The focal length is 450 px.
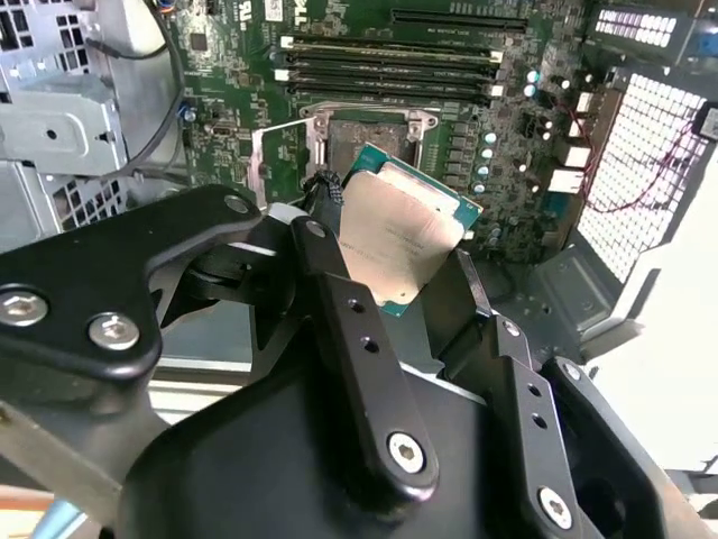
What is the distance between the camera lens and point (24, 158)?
0.270 m

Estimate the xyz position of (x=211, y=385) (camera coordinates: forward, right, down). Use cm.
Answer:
(27.4, -9.0, 7.4)

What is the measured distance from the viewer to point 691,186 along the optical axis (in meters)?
0.206

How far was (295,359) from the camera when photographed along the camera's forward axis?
0.284 ft

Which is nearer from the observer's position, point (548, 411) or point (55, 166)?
point (548, 411)

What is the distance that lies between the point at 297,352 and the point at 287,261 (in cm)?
2.8

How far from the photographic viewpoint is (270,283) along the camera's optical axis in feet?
0.365

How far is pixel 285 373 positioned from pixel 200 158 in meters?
0.316

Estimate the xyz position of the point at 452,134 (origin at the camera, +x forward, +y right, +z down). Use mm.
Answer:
(336, 72, -100)

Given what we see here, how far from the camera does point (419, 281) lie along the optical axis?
163 millimetres

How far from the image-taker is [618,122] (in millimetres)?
288

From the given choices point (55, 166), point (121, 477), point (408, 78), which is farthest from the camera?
point (408, 78)

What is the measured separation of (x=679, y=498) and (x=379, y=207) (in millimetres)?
105

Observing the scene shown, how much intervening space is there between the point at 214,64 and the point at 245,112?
38 mm

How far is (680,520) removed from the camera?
8.2cm

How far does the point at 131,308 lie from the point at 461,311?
96mm

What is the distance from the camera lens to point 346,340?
7.9cm

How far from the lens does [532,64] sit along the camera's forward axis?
0.309 metres

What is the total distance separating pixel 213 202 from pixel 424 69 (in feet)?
0.838

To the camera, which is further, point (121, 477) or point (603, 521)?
point (603, 521)

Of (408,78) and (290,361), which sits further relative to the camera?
(408,78)

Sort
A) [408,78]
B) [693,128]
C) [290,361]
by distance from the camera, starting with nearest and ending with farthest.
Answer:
[290,361]
[693,128]
[408,78]

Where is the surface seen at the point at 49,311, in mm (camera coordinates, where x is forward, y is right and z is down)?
(62, -43, 6)
